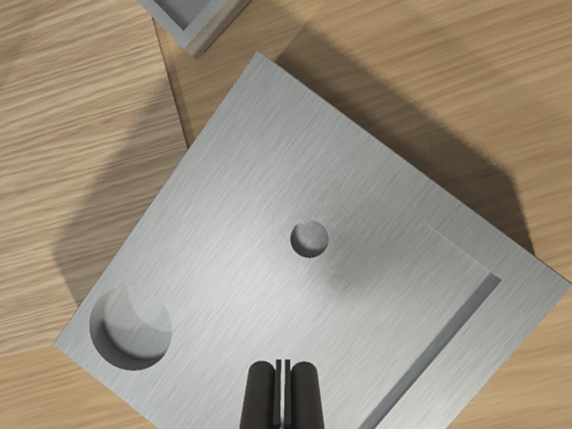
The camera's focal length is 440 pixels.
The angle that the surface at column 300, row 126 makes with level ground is 0°.
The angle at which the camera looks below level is 82°.
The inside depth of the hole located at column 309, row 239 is 1 centimetre.
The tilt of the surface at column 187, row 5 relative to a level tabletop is 0°.
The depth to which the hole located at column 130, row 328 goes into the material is 1 centimetre.
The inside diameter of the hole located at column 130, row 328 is 4 centimetres.
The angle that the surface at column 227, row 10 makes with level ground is 90°.
